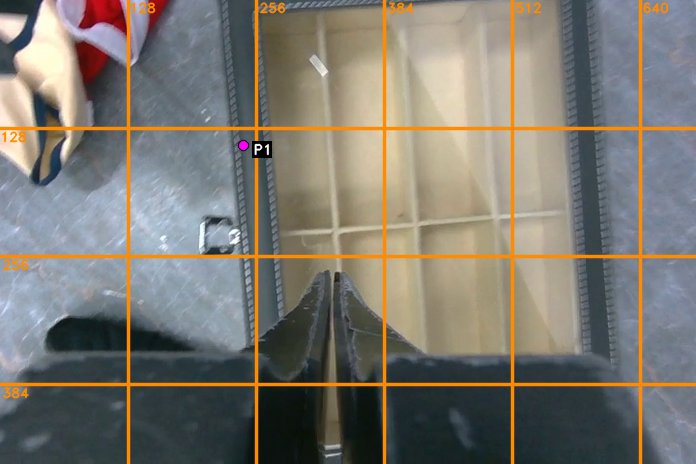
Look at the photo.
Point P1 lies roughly 14.7 centimeters from the fingertips.
